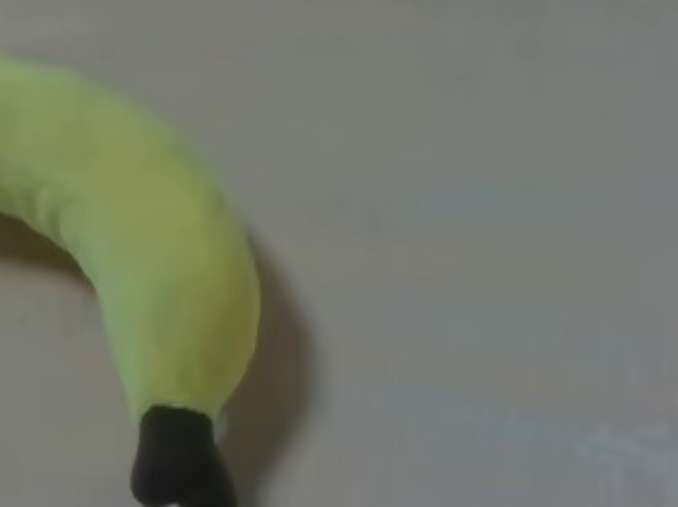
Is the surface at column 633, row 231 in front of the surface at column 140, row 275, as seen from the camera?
no

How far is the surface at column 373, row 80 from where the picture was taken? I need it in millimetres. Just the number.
465

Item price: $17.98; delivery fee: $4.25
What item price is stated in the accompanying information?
The stated item price is $17.98.

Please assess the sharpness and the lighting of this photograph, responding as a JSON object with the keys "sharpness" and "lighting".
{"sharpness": "soft and slightly blurry", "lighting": "dim"}

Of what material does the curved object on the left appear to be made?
Soft plush fabric

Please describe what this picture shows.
A curved yellow-green object resembling a toy banana, with a dark tip, lies partly in view on a plain greyish-brown surface.

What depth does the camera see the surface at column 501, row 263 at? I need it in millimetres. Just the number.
425

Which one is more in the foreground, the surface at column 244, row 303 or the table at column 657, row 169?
surface at column 244, row 303

